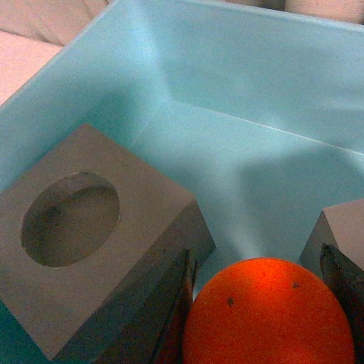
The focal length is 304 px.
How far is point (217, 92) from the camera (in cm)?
26.6
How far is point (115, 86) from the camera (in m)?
0.234
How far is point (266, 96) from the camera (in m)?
0.244
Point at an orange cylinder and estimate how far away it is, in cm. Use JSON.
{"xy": [269, 315], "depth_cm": 7.6}
